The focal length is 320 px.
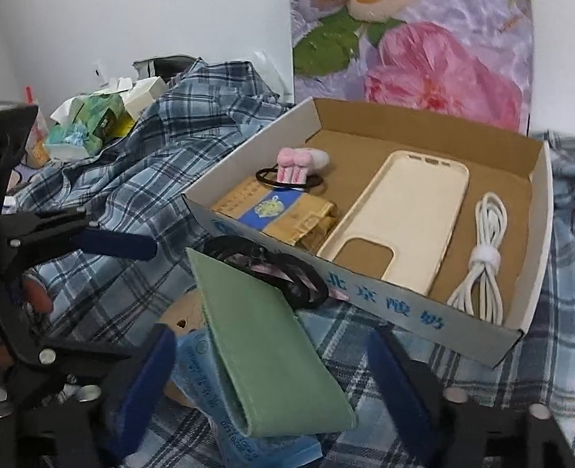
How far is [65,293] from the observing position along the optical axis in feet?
0.785

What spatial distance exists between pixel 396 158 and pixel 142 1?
2.327 feet

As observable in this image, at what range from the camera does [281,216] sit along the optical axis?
227 mm

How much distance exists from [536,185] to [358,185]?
0.492 feet

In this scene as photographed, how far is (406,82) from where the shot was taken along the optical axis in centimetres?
30.7

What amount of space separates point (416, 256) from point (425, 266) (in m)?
0.010

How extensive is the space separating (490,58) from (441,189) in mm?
154

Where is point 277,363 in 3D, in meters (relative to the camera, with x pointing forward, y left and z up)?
(0.124, 0.004, -0.052)

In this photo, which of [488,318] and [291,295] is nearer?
[488,318]

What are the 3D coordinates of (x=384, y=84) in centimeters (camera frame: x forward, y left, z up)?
(32.5, -11.0, 16.8)

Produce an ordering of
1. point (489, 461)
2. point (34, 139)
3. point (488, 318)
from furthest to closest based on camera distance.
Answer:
point (34, 139) > point (488, 318) > point (489, 461)

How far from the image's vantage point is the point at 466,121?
0.771 ft

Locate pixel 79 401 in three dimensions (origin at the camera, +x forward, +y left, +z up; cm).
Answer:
(6.1, 5.2, -4.2)

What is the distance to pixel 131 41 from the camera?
0.677 metres

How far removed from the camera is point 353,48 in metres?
0.330

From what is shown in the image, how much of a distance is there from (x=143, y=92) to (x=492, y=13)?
19.59 inches

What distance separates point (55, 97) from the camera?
120.3 centimetres

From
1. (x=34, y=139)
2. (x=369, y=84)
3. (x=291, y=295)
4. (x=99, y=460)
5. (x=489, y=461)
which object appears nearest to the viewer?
(x=99, y=460)

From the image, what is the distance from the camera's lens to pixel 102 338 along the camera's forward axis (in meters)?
0.196

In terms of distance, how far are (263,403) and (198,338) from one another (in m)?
0.042

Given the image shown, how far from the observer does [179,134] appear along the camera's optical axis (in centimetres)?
43.3

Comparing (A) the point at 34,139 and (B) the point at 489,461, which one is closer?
(B) the point at 489,461

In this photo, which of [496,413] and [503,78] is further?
[503,78]
